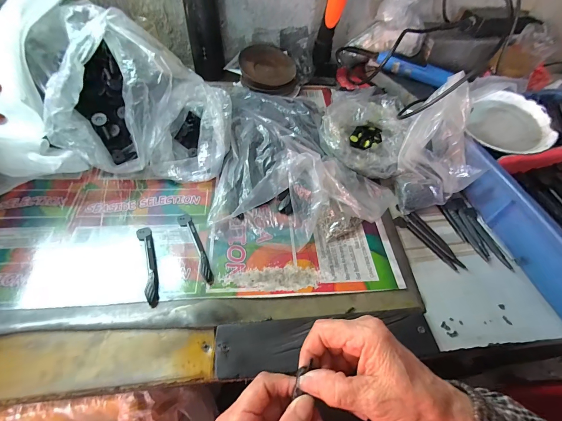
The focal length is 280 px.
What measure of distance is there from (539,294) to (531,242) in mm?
66

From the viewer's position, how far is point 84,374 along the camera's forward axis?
10.32 inches

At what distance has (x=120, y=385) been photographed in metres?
0.259

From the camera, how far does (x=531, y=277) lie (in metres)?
0.357

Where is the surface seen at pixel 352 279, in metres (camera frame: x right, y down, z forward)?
(0.087, 0.084, 0.339)

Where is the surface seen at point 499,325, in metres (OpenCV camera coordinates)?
(0.251, 0.132, 0.319)

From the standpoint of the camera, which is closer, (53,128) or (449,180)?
(53,128)

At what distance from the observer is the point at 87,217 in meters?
0.368

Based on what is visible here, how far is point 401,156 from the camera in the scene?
40.8 cm

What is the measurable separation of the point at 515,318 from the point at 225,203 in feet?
1.244

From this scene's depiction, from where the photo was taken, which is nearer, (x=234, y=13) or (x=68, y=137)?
(x=68, y=137)

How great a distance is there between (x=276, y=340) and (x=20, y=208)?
379 millimetres

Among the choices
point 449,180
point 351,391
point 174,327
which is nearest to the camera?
point 351,391

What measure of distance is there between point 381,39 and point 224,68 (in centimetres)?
35.1

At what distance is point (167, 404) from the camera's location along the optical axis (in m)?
0.395

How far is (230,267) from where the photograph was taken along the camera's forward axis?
0.337m

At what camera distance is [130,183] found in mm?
409

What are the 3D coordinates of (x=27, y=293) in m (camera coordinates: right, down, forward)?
(-0.275, 0.090, 0.301)

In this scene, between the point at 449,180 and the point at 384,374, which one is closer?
the point at 384,374

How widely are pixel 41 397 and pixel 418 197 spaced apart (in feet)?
1.577

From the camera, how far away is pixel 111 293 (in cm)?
30.5

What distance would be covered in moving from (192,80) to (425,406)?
1.425 feet

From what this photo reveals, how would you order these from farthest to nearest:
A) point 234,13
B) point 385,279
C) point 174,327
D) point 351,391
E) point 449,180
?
point 234,13 > point 449,180 > point 385,279 > point 174,327 > point 351,391
